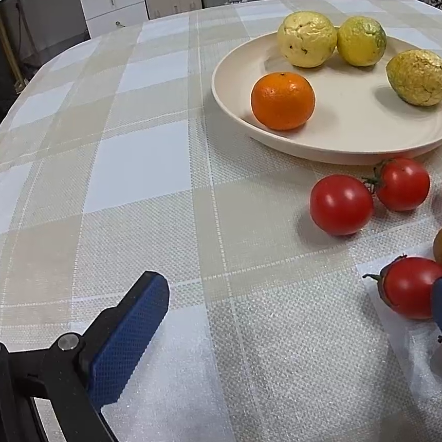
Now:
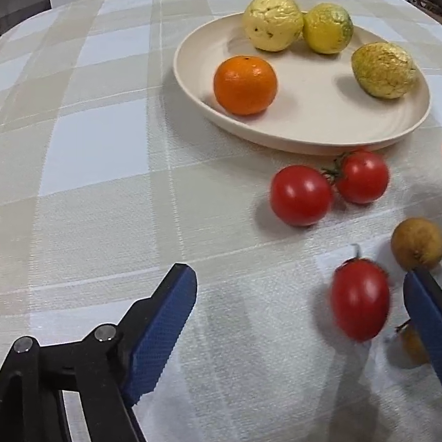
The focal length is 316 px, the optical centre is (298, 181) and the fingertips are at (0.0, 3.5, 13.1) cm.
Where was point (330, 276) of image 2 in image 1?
[372, 284]
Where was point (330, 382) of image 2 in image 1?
[371, 392]
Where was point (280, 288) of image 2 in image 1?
[321, 298]
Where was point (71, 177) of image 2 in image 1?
[115, 195]
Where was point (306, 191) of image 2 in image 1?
[346, 200]
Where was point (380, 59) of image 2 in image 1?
[415, 67]
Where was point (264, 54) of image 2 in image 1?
[301, 70]
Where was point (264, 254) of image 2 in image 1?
[305, 265]
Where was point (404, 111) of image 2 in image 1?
out of view
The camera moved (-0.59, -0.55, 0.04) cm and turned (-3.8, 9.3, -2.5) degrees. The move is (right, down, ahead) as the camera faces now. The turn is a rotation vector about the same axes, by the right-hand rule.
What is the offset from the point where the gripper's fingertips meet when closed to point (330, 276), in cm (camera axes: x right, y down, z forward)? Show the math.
Same point in image 1: (372, 284)
Lens distortion: too large to triangulate
Estimated depth: about 15.2 cm
Right of the camera = (x - centre x) * depth / focal length = (330 - 298) * 15.2 / 316 = 1.5 cm
Down from the camera = (y - centre y) * depth / focal length = (276 - 181) * 15.2 / 316 = 4.6 cm
Offset = (right, down, depth) - fingertips = (1.5, 4.6, 15.2) - (0.0, 3.5, 13.1) = (1.5, 1.1, 2.1) cm
Would the fingertips close on that exact spot? no
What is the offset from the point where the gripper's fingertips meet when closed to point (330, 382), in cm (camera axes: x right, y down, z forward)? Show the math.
Same point in image 1: (371, 392)
Lens distortion: too large to triangulate
Estimated depth: about 11.8 cm
Right of the camera: about 1.4 cm
Down from the camera: about 8.8 cm
Offset = (right, down, depth) - fingertips = (1.4, 8.8, 11.8) - (0.0, 3.5, 13.1) = (1.4, 5.3, -1.3) cm
Would the fingertips close on that exact spot? no
